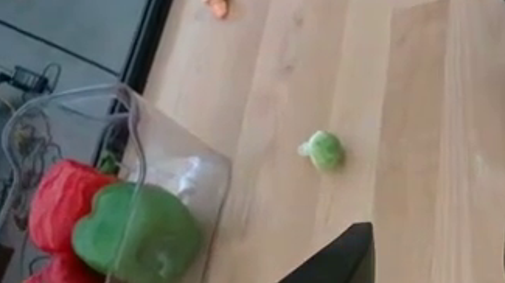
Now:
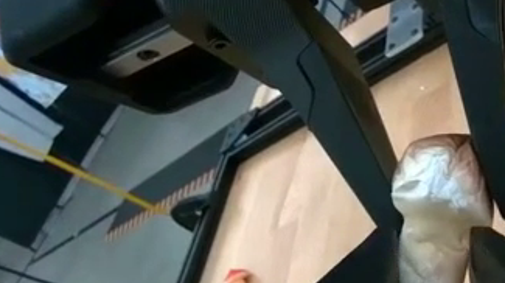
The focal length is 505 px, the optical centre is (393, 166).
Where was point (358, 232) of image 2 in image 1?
out of view
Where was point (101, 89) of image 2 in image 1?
moved
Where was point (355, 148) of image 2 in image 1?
moved
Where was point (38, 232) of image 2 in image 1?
out of view
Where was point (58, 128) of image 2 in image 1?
out of view
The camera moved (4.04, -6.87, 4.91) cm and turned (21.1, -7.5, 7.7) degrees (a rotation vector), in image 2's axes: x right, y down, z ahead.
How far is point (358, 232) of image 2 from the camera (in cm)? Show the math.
In image 1: out of view, so can't triangulate
Depth by eye ~ 45.4 cm
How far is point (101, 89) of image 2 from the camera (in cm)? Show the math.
In image 1: it moved, so can't triangulate
Depth by eye ~ 14.8 cm
